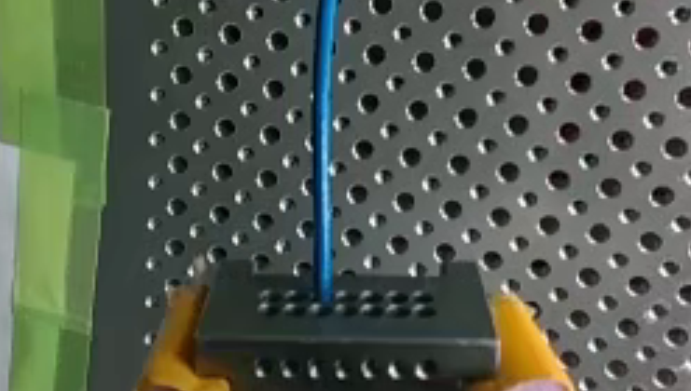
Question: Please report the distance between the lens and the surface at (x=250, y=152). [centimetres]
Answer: about 36 centimetres

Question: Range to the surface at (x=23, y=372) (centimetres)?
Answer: about 42 centimetres

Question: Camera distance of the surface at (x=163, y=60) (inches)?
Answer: about 14 inches

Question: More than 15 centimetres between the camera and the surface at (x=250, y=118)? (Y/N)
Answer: Y

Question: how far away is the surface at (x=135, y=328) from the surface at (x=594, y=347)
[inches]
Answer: about 8 inches

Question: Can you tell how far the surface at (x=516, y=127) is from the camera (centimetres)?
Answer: about 34 centimetres

